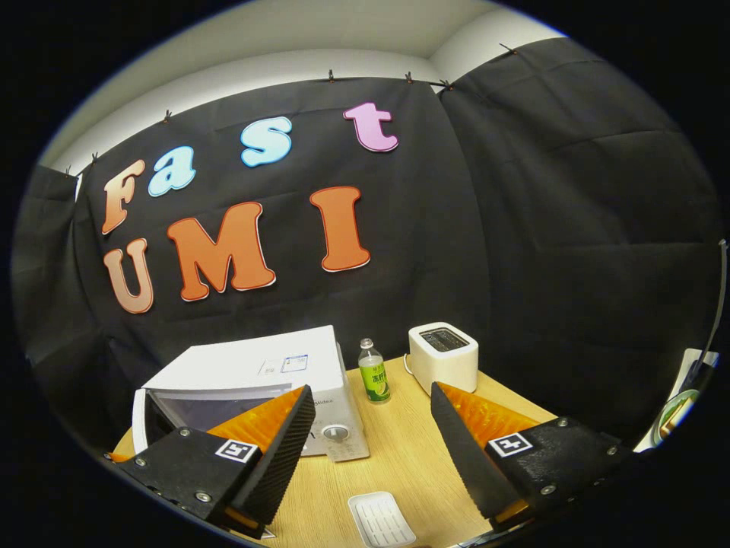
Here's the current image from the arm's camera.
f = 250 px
### Pixel [461, 434] further away than the white toaster at [443, 357]?
No.

### The small green-labelled bottle at [374, 370] further away than pixel [328, 225]?
No.

### Pixel [195, 192] further away than pixel [526, 262]?
No.

### Pixel [544, 404] further away than pixel [315, 396]?
Yes.

### How far is pixel [380, 458] from me, looking through this camera? Report lengths in inches.
13.8

